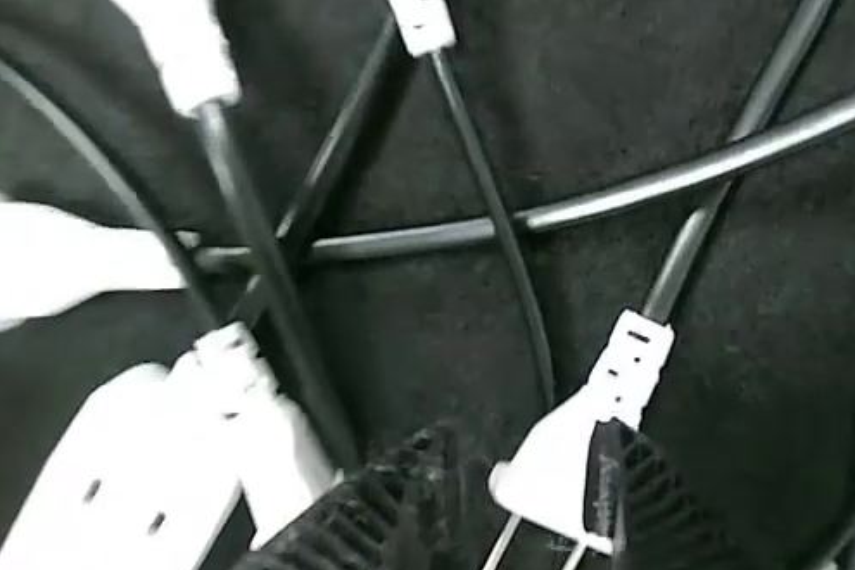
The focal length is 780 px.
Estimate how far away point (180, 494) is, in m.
0.14
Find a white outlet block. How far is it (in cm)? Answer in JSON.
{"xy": [130, 503], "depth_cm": 14.2}
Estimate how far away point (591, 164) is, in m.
0.13
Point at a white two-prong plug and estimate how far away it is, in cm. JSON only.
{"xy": [541, 486], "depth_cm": 14.7}
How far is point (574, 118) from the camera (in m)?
0.13
